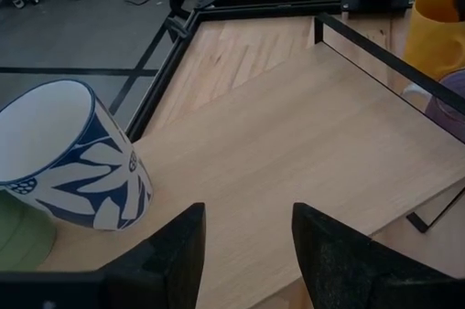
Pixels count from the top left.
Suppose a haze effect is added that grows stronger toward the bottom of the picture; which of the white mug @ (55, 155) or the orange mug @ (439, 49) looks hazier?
the white mug

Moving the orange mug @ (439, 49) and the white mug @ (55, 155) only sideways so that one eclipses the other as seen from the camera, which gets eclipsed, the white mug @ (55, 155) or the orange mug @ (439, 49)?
the orange mug

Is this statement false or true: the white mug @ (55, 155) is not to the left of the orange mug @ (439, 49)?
false

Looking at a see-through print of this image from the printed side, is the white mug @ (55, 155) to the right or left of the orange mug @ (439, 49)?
left

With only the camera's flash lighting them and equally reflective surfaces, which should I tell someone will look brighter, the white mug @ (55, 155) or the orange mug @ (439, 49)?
the white mug

